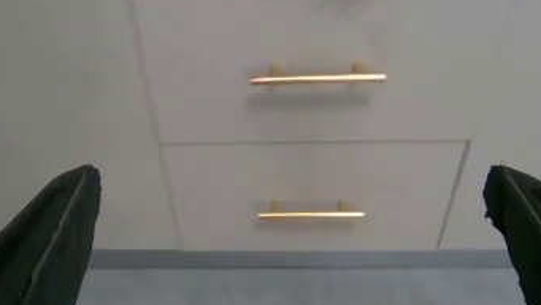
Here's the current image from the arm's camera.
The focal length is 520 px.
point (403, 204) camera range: 771 millimetres
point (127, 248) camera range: 835 millimetres
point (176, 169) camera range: 724 millimetres
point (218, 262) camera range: 921 millimetres
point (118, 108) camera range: 663 millimetres
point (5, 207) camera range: 788 millimetres
